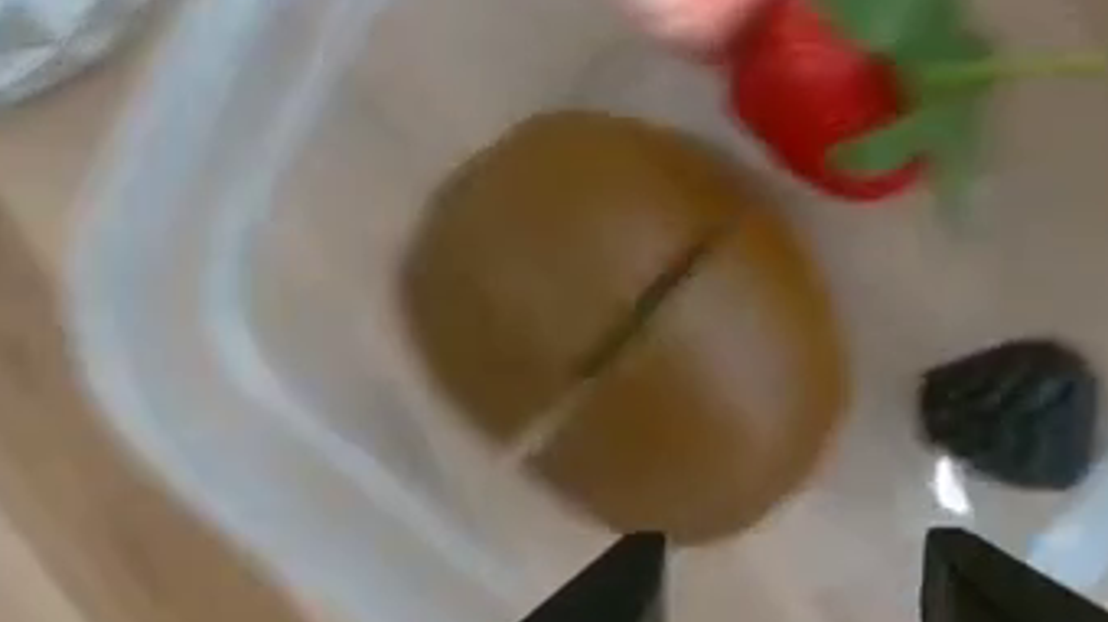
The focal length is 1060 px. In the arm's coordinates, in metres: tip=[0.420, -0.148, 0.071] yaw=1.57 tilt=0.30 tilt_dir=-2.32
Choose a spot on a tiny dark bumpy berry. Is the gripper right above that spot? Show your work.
Tiny dark bumpy berry: at (1008, 402)
Going straight down, the gripper lands at: (864, 438)
Gap right in the image ≈ 0.022 m
Gap up in the image ≈ 0.010 m
Image right, in the arm's axes = (cos(yaw), sin(yaw)) = (cos(1.57), sin(1.57)) = (0.001, 1.000)
Image up, in the arm's axes = (-sin(yaw), cos(yaw)) = (-1.000, 0.001)
Move = gap right × image right + gap up × image up = 0.022 × (0.001, 1.000) + 0.010 × (-1.000, 0.001) = (-0.010, 0.022) m
Goal = tip + move = (0.420, -0.148) + (-0.010, 0.022) = (0.410, -0.126) m
Distance to move = √((-0.010)² + 0.022²) = 0.024 m
Lined up (within 0.02 m)? 0.024 ≥ 0.02, so no
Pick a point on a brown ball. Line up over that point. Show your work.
Brown ball: at (617, 307)
Going straight down, the gripper lands at: (864, 438)
Gap right in the image ≈ -0.028 m
Gap up in the image ≈ 0.025 m
Image right, in the arm's axes = (cos(yaw), sin(yaw)) = (cos(1.57), sin(1.57)) = (0.001, 1.000)
Image up, in the arm's axes = (-sin(yaw), cos(yaw)) = (-1.000, 0.001)
Move = gap right × image right + gap up × image up = -0.028 × (0.001, 1.000) + 0.025 × (-1.000, 0.001) = (-0.025, -0.028) m
Goal = tip + move = (0.420, -0.148) + (-0.025, -0.028) = (0.395, -0.176) m
Distance to move = √((-0.025)² + (-0.028)²) = 0.038 m
Lined up to begin with (within 0.02 m)? 0.038 ≥ 0.02, so no
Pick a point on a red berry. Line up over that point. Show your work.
Red berry: at (813, 86)
Going straight down, the gripper lands at: (864, 438)
Gap right in the image ≈ -0.006 m
Gap up in the image ≈ 0.054 m
Image right, in the arm's axes = (cos(yaw), sin(yaw)) = (cos(1.57), sin(1.57)) = (0.001, 1.000)
Image up, in the arm's axes = (-sin(yaw), cos(yaw)) = (-1.000, 0.001)
Move = gap right × image right + gap up × image up = -0.006 × (0.001, 1.000) + 0.054 × (-1.000, 0.001) = (-0.054, -0.006) m
Goal = tip + move = (0.420, -0.148) + (-0.054, -0.006) = (0.366, -0.154) m
Distance to move = √((-0.054)² + (-0.006)²) = 0.054 m
Lined up to begin with (within 0.02 m)? 0.054 ≥ 0.02, so no
